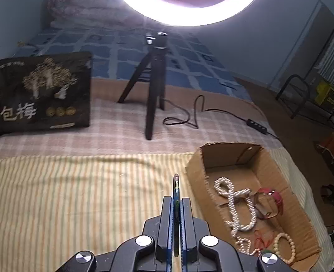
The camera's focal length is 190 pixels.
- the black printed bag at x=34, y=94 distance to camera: 270 mm.
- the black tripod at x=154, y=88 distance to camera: 353 mm.
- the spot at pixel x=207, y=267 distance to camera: 64 mm.
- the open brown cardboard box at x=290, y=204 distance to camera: 292 mm.
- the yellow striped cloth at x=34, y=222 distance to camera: 200 mm.
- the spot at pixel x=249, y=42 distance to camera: 1614 mm.
